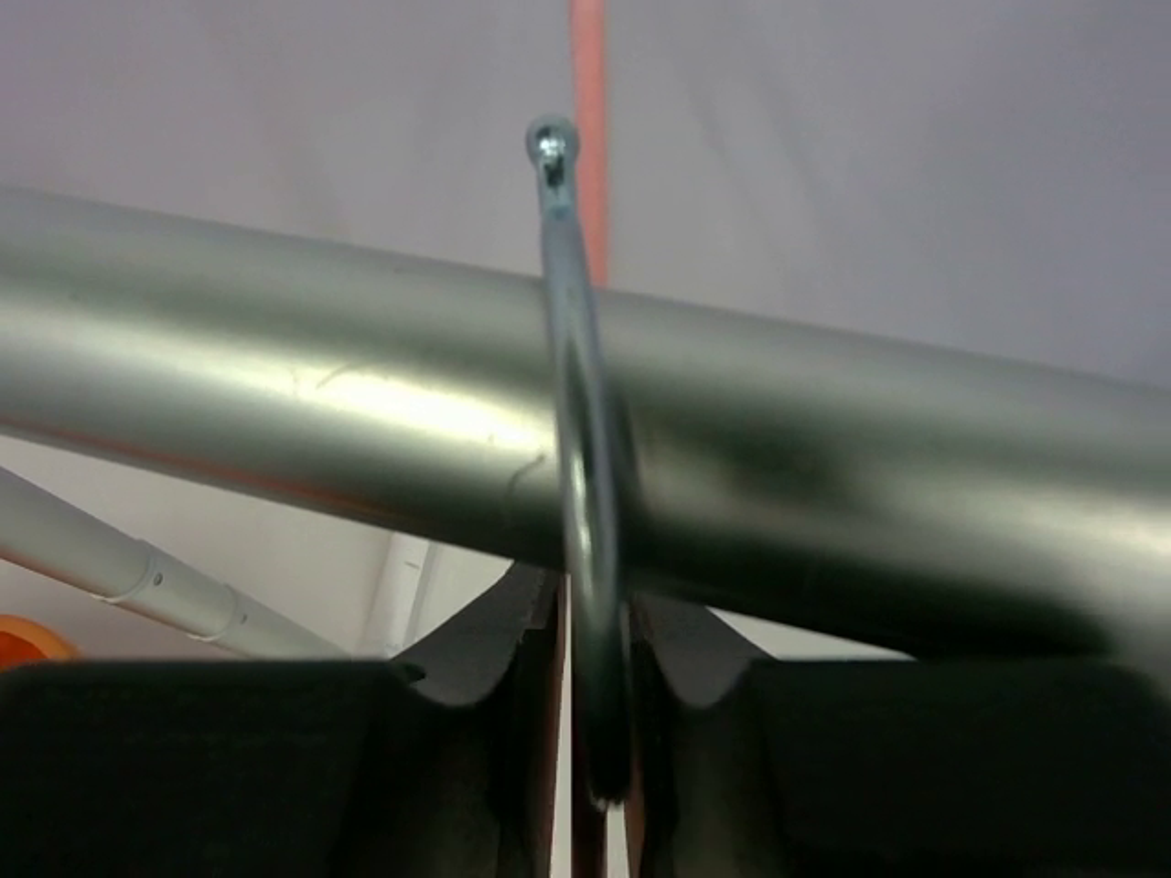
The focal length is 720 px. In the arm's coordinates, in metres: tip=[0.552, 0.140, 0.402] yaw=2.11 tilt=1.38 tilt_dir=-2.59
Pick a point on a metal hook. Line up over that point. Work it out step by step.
Metal hook: at (588, 438)
Spot straight below the gripper: (584, 540)
Error right in the image ≈ 0.005 m
Error up in the image ≈ -0.011 m (measured in the arm's xy plane; from this camera angle, the point appears above the landing spot)
Image right, in the arm's axes = (cos(yaw), sin(yaw)) = (cos(2.11), sin(2.11)) = (-0.513, 0.858)
Image up, in the arm's axes = (-sin(yaw), cos(yaw)) = (-0.858, -0.513)
Move = error right × image right + error up × image up = 0.005 × (-0.513, 0.858) + (-0.011) × (-0.858, -0.513) = (0.007, 0.010) m
Goal = tip + move = (0.552, 0.140) + (0.007, 0.010) = (0.559, 0.150) m
Length of the move = √(0.007² + 0.010²) = 0.012 m
Already lined up (within 0.02 m)? 0.012 < 0.02, so yes
